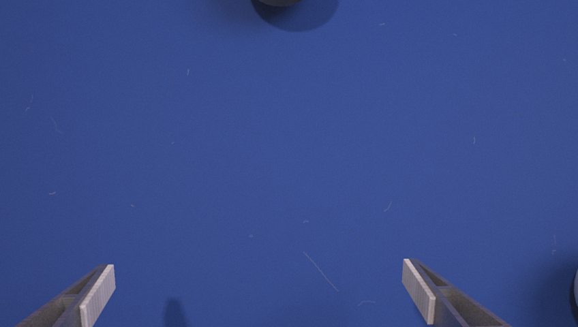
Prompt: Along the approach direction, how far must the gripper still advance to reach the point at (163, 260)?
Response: 1.6 in

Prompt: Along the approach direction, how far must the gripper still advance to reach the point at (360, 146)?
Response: 2.4 in

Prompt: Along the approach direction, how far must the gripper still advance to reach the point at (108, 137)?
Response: 2.7 in

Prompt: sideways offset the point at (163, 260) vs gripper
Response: Left by 1.7 in

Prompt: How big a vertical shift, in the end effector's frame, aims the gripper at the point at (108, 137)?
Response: Up by 1.4 in

